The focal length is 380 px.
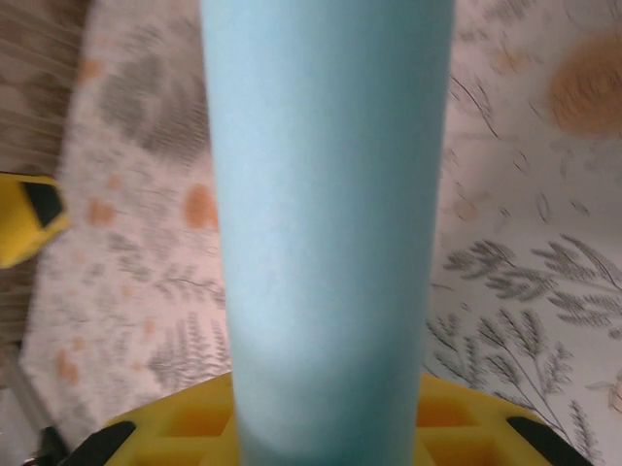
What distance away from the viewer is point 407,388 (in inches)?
2.05

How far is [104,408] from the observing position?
0.406 metres

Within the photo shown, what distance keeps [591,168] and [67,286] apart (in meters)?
0.569

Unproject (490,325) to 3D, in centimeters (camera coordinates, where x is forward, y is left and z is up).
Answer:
(18.2, -8.5, -4.5)

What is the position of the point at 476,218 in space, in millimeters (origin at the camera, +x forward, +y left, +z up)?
(190, -82, 7)

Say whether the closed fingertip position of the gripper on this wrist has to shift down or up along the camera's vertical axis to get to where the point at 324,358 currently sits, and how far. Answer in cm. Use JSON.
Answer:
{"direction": "up", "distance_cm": 2.0}

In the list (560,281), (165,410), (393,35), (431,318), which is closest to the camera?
(393,35)

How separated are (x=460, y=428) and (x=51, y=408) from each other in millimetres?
605

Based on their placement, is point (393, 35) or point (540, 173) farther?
point (540, 173)

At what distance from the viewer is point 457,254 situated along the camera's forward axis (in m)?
0.195

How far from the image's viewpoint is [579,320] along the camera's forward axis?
0.526ft

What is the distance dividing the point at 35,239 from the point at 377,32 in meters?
0.236

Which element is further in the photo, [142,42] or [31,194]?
[142,42]

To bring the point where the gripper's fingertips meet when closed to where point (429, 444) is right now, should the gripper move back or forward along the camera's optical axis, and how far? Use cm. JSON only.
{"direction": "back", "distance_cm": 3.6}

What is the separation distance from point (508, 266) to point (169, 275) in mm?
287

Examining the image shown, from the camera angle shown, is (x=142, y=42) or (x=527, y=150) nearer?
(x=527, y=150)

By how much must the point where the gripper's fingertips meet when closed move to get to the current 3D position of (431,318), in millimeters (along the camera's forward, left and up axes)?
(107, -61, -10)

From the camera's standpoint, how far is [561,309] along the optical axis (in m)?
0.165

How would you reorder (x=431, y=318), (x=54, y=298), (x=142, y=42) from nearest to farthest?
(x=431, y=318) → (x=142, y=42) → (x=54, y=298)

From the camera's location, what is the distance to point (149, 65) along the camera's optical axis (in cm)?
41.9

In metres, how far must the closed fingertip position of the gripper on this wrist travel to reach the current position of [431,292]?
0.124

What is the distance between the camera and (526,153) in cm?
17.9

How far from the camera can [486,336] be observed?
0.182 m

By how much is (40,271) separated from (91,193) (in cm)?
19.4

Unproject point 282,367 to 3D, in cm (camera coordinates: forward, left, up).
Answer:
(4.8, 0.4, -1.7)

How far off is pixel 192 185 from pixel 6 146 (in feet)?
1.365

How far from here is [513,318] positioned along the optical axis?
0.577 feet
